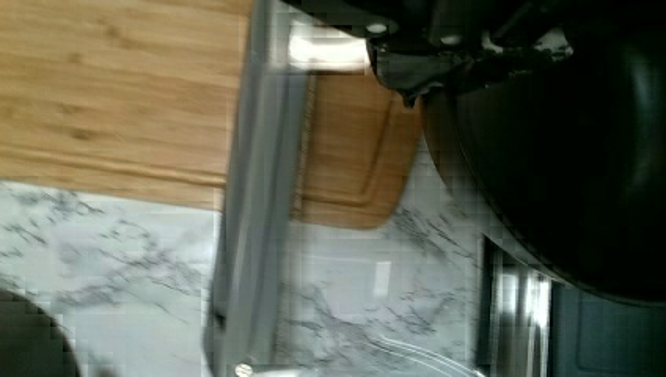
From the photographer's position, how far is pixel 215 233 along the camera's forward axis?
32.9 cm

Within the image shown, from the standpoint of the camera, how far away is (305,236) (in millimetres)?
332

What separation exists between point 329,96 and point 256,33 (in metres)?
0.07

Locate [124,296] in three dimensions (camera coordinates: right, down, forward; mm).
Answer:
(-143, 74, 322)

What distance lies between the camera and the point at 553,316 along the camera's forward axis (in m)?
0.30

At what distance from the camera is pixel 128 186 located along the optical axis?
31.6cm

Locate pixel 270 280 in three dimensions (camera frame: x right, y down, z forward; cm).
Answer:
(-3.7, 5.1, 25.5)

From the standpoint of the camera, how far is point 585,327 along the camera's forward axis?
300 mm

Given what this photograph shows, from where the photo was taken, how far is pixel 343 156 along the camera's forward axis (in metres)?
0.33

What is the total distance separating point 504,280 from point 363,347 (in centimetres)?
10.3

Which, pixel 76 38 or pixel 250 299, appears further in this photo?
pixel 76 38

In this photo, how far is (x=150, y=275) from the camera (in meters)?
0.33

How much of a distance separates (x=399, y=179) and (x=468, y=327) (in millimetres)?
112

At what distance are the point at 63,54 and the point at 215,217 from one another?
148 millimetres

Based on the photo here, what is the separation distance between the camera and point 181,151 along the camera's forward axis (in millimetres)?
319

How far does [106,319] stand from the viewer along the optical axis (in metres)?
0.32

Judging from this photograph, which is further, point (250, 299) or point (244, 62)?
point (244, 62)

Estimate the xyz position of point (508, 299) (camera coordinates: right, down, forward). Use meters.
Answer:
(0.102, 0.070, 0.295)

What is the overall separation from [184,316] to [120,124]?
0.13m

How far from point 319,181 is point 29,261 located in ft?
0.66
